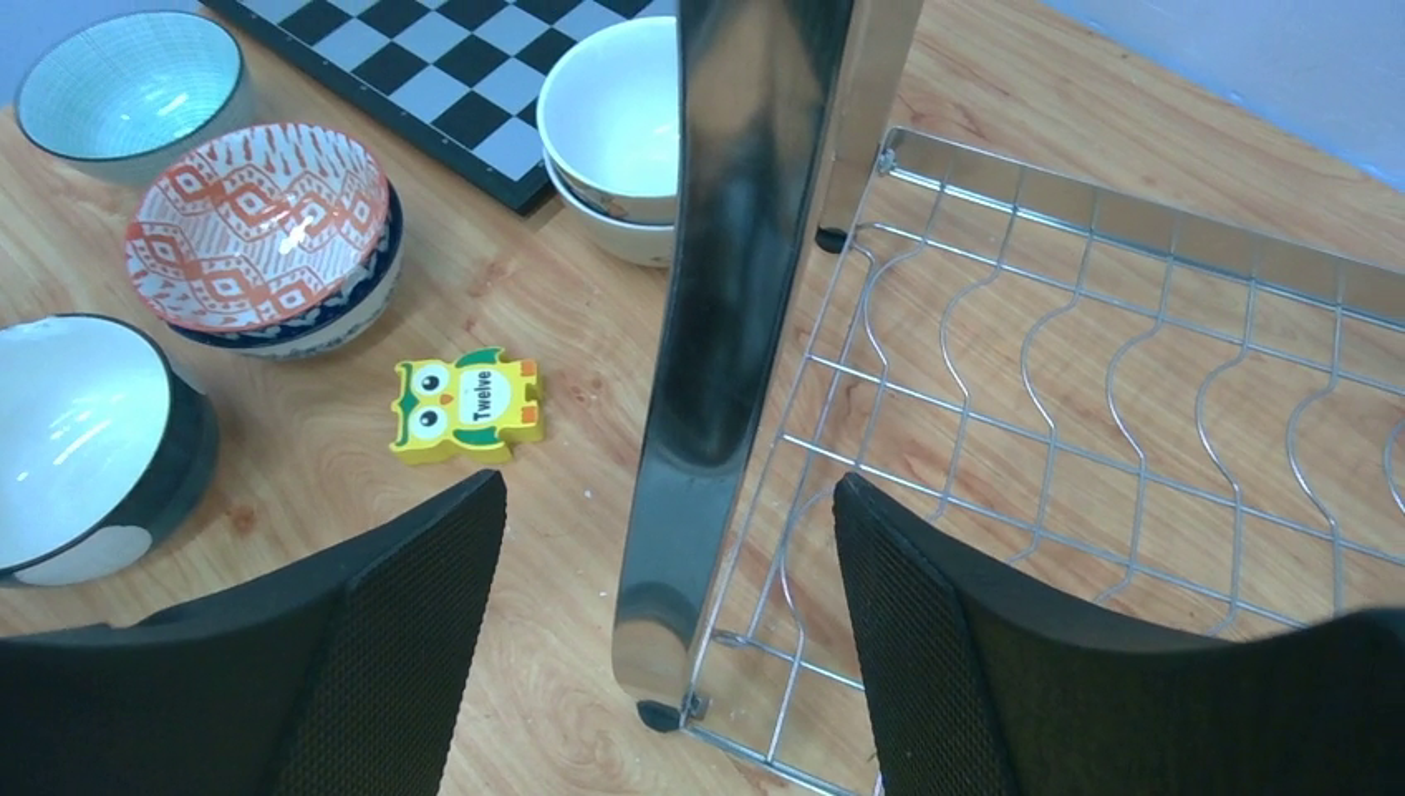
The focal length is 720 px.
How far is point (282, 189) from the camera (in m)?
0.364
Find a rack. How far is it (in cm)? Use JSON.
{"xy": [1099, 368], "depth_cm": 37.1}
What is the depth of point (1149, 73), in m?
0.468
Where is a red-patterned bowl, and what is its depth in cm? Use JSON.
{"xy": [255, 228], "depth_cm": 36.4}
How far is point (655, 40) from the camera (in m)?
0.359
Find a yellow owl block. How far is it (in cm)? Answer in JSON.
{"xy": [466, 410], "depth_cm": 33.7}
